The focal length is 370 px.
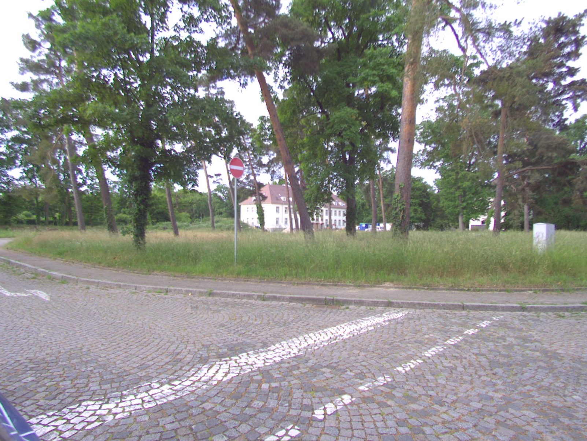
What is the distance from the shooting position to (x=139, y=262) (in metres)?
11.8

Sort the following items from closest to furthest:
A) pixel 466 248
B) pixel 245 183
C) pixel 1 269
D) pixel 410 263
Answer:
1. pixel 410 263
2. pixel 466 248
3. pixel 1 269
4. pixel 245 183

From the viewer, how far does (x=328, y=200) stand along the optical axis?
21.2 meters

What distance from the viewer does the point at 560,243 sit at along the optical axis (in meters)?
9.83

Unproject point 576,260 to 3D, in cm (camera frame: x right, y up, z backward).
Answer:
(746, -103, -976)

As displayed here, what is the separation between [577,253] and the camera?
10013mm

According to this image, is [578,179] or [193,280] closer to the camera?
[193,280]

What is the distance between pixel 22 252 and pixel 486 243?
21.9m

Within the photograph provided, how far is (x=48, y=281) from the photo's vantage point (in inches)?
419

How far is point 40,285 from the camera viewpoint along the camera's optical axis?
9448 millimetres

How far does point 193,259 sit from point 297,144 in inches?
472

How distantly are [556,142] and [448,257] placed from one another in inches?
703

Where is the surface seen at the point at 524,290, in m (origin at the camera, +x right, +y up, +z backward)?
(5.40, -1.58, -8.67)

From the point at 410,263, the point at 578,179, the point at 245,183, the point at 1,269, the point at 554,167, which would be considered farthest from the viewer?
the point at 245,183

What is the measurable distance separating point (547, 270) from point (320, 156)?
589 inches

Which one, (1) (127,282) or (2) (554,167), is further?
(2) (554,167)

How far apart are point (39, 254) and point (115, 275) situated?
920 cm

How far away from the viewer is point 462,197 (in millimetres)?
70298

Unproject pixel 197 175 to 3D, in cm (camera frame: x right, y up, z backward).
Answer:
(-402, 183, -1517)

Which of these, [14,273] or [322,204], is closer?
[14,273]

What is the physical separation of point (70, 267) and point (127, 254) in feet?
6.93

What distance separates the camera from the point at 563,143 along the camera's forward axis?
21.9 meters

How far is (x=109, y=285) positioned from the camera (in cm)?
946
